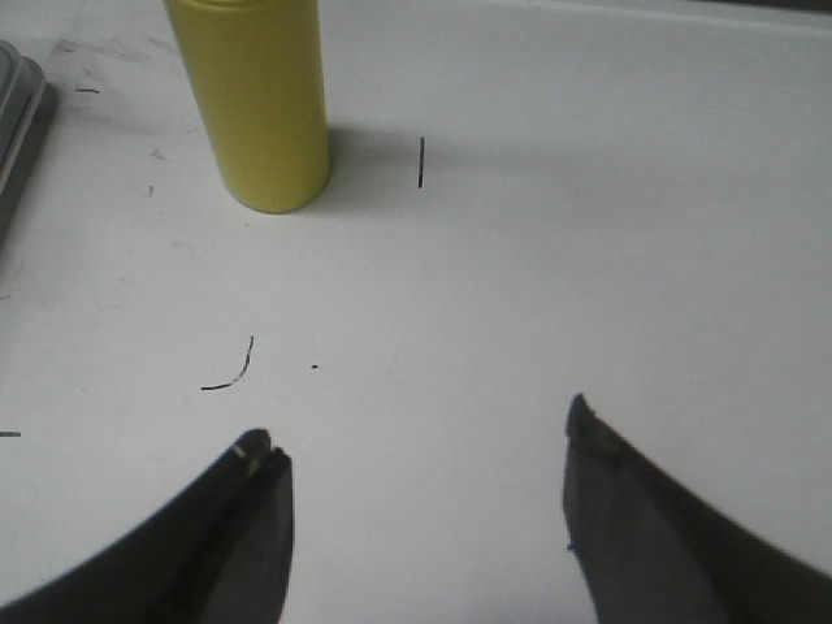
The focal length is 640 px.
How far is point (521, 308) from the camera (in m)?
0.353
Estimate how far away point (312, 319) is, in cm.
34.2
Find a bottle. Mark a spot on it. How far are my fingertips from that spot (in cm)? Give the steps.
Where the fingertips would meet: pixel (428, 472), depth ≈ 11.7 cm
Bottle: pixel (250, 51), depth ≈ 26.4 cm
Forward = object depth - fingertip depth = 26.4 - 11.7 = 14.7 cm
Right of the fingertips ≈ -6.9 cm
Down from the fingertips ≈ -13.3 cm
Straight-line distance = sqrt(forward^2 + right^2 + down^2) = sqrt(14.7^2 + (-6.9)^2 + (-13.3)^2) = 21.0 cm
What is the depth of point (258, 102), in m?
0.289
